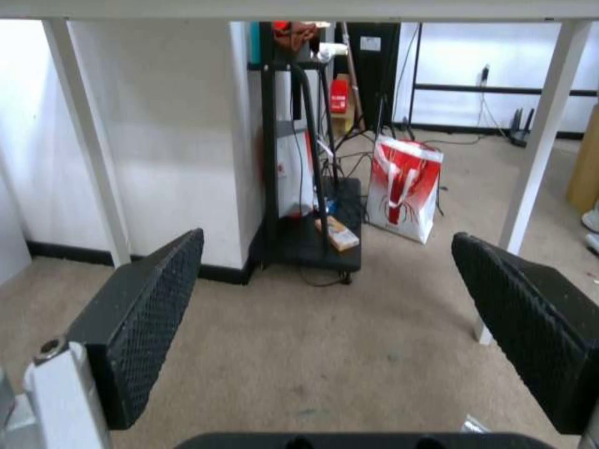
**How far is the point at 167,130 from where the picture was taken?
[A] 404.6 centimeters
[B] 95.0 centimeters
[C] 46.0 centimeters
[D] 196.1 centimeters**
[B]

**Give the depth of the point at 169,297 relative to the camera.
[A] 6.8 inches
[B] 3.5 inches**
[B]

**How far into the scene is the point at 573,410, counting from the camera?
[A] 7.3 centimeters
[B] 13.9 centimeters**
[A]

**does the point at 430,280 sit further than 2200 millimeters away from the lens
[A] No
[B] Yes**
[A]

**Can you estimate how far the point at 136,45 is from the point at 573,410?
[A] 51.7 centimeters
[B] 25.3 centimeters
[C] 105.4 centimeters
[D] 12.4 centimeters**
[C]

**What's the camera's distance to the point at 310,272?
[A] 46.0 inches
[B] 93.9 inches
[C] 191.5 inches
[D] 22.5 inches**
[A]

